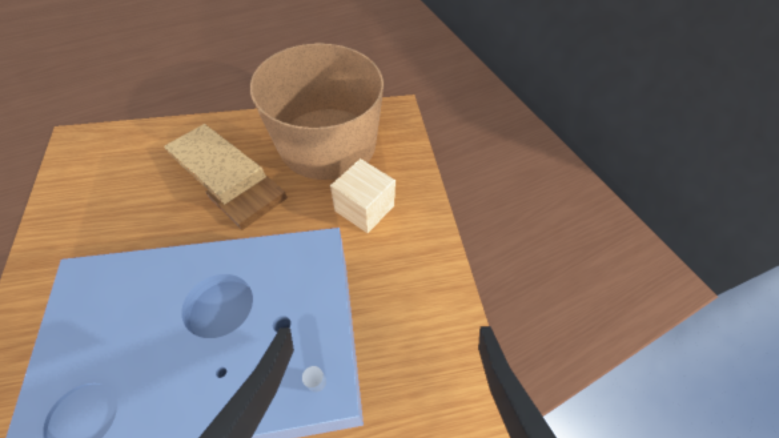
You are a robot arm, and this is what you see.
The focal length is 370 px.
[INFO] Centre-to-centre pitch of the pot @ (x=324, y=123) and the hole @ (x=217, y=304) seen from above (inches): 8
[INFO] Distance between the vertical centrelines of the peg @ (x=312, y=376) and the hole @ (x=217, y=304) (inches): 3
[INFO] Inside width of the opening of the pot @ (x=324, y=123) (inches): 5
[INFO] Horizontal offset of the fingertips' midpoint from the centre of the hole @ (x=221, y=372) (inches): 4
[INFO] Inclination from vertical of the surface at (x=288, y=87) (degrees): 6
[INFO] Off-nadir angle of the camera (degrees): 34
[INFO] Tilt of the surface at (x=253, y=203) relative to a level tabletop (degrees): 1
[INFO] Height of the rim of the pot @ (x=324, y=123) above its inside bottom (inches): 3
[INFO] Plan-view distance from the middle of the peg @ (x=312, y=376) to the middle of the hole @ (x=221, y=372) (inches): 2
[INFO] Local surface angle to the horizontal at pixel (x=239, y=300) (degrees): 0
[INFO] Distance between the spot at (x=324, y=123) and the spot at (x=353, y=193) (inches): 5
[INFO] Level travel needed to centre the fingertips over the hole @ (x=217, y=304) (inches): 5
